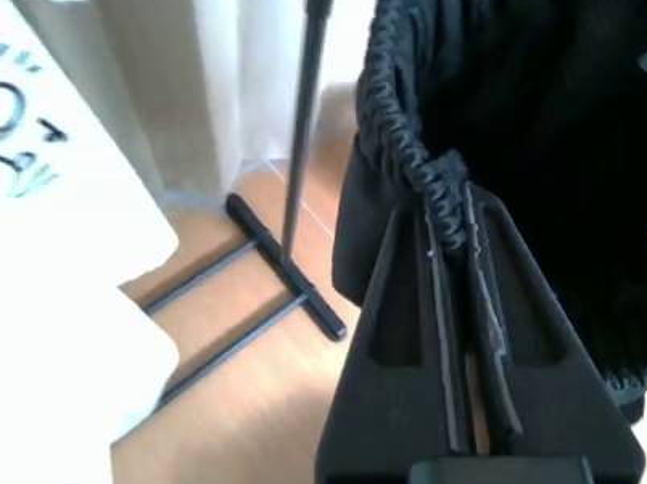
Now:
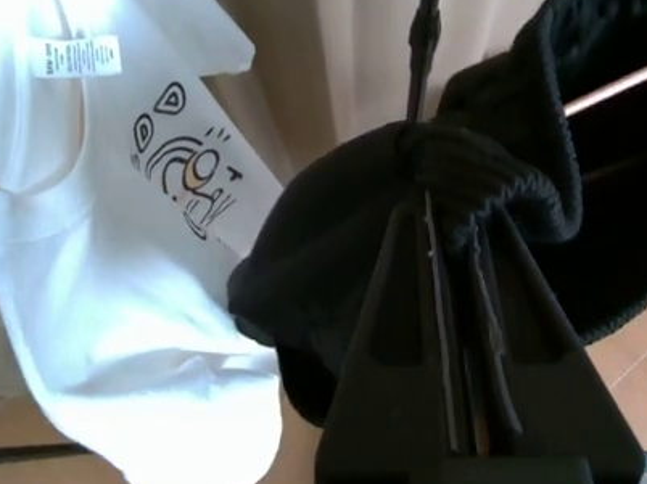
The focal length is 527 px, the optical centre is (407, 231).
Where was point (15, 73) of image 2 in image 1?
out of view
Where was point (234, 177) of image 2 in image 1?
[51, 137]
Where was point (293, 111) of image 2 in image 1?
[156, 89]
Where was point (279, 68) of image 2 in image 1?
[134, 24]
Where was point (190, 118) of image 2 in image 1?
out of view
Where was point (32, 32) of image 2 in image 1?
out of view
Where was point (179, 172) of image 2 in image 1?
out of view
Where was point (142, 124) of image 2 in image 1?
out of view
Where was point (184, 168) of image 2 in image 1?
out of view
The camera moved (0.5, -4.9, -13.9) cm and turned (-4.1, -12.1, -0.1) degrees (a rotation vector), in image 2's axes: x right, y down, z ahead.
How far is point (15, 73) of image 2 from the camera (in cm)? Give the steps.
Same point in image 1: out of view, so can't triangulate
Depth by eye: about 26.6 cm
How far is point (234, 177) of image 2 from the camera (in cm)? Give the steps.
Same point in image 1: (51, 137)
Lens distortion: small
Without the rotation = (51, 137) rotated by (4.1, 12.1, 0.1) degrees = (191, 109)
Disparity in y = 109 - 177 = -68 px
Pixels from centre = 109 - 231 = -122 px
Depth = (focal length * move down - pixels from centre * move ahead) / disparity = (527 * (-4.9) - (-122) * (-13.9)) / (-68) = (-2582.3 - 1695.8) / (-68) = -4278.1 / (-68) = 62.9 cm
